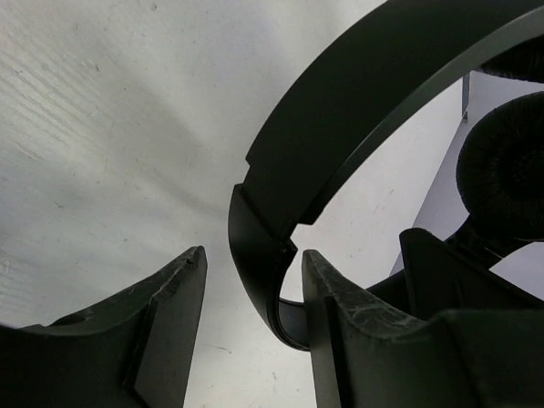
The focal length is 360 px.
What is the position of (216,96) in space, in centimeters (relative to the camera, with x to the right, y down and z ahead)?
(-3.1, -6.0, 20.1)

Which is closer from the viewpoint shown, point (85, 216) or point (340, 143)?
point (340, 143)

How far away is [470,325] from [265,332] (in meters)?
0.312

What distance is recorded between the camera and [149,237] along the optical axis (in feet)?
0.635

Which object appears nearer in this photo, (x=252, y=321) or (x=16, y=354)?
(x=16, y=354)

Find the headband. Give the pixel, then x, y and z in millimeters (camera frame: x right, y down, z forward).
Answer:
(372, 89), at (22, -25, 79)

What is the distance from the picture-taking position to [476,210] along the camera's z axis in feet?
0.577

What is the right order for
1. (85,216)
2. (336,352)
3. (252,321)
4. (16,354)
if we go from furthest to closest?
(252,321)
(85,216)
(336,352)
(16,354)

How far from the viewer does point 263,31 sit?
0.706ft

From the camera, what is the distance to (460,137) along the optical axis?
71.6cm

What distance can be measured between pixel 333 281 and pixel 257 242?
0.078ft

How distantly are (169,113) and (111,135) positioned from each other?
0.105 ft

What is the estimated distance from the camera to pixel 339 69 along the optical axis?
88 millimetres

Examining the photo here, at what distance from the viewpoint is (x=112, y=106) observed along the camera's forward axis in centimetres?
15.7

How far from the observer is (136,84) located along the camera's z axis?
0.532 ft

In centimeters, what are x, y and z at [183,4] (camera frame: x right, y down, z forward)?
(-4.2, -9.5, 16.9)

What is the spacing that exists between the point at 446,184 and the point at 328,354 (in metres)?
0.686

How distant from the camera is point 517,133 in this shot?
0.531ft
